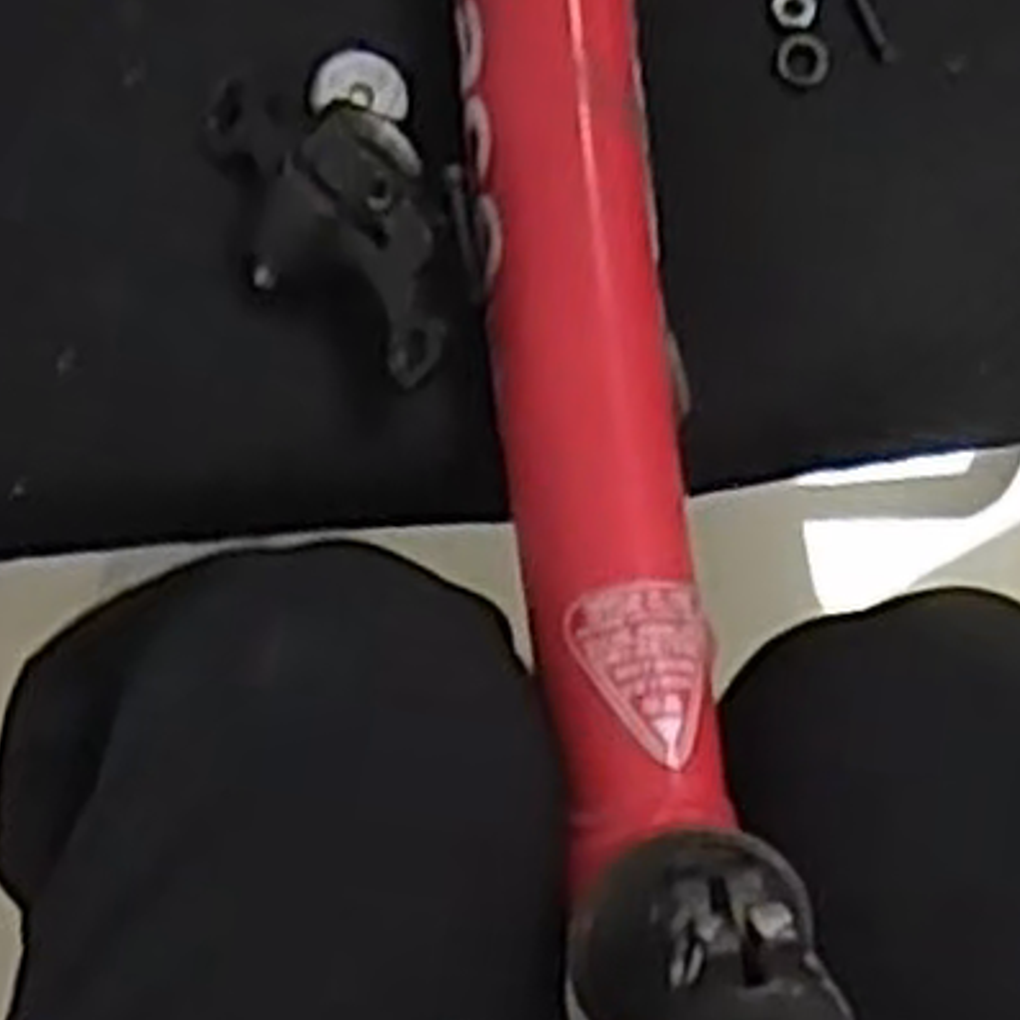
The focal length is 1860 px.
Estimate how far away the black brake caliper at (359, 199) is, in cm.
41.7
